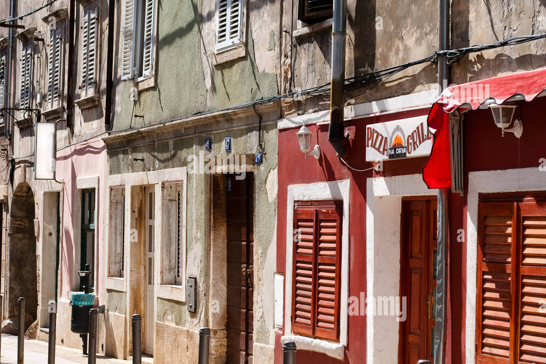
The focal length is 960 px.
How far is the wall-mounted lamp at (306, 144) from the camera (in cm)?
1050.8
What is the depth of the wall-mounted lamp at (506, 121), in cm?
758.6
